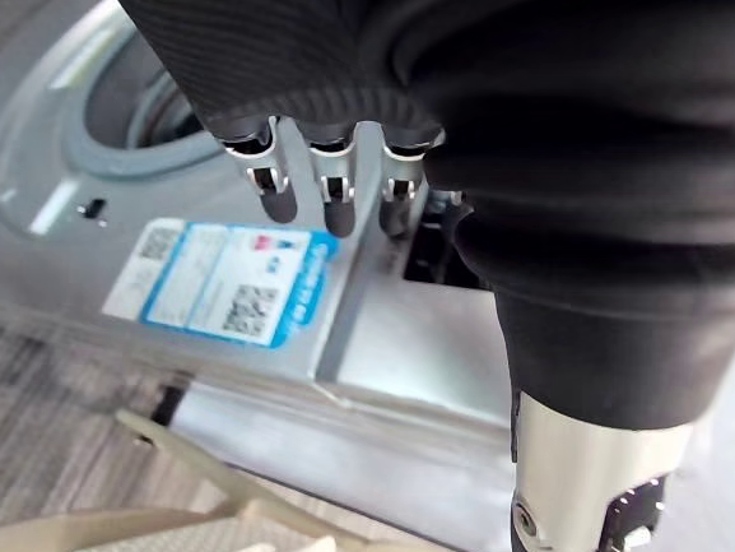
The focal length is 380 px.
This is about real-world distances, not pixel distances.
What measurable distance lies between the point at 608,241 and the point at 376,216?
0.144 m

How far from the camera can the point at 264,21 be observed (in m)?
0.077

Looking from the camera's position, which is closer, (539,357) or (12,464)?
(539,357)

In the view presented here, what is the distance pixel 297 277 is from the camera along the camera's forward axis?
191 millimetres

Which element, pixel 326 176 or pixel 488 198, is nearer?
pixel 488 198

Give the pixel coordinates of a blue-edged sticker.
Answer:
(221, 279)

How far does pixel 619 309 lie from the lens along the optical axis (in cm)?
6.0

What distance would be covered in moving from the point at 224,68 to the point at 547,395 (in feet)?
0.338

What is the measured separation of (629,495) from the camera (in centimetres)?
8.1

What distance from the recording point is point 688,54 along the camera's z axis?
43 millimetres

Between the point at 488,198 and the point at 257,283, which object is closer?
the point at 488,198

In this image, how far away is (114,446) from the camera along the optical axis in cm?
81.7

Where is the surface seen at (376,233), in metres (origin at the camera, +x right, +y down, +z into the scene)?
(0.005, -0.021, 0.197)

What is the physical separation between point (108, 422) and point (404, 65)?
0.980m

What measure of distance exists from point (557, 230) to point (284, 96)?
6.9 cm

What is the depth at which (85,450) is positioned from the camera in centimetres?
76.2

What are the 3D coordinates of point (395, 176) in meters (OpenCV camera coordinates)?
(0.011, -0.039, 0.154)

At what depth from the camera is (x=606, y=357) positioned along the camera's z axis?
0.073 metres
